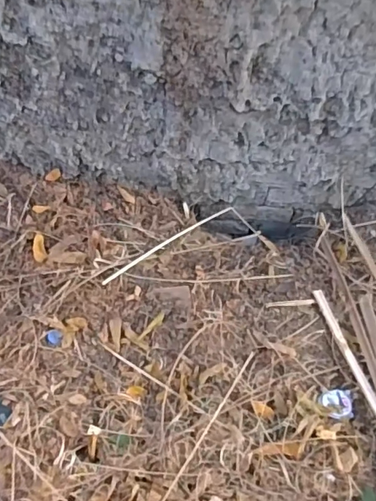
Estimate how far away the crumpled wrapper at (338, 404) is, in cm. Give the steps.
Edges: (318, 401), (353, 401)
True span ≈ 5.7 cm
Span in the image = 353 - 318 = 35 px
Focal length ≈ 490 px
Depth = focal length * true span / span in the image = 490 * 5.7 / 35 = 79.8 cm
